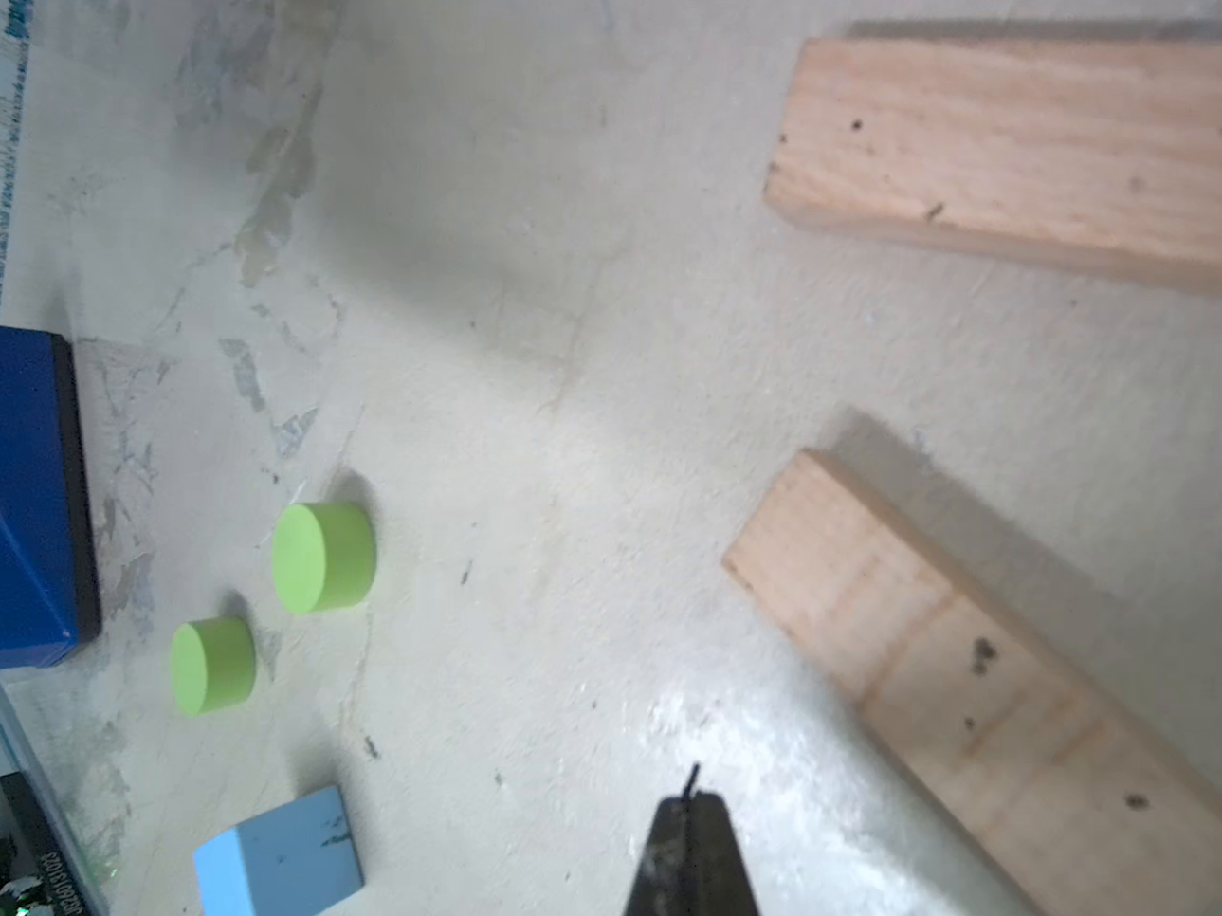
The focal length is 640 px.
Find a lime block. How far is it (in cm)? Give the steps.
Pixel: (323, 548)
Endpoints: (272, 558), (374, 558)
Span in the image = 374 - 272 = 102 px
Actual span ~ 3.0 cm
Distance = focal length * actual span / span in the image = 640 * 3.0 / 102 = 18.8 cm
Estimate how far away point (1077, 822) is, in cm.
8.6
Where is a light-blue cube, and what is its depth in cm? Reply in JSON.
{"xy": [279, 869], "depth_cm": 17.8}
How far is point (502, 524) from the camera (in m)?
0.163
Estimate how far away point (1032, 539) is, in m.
0.101
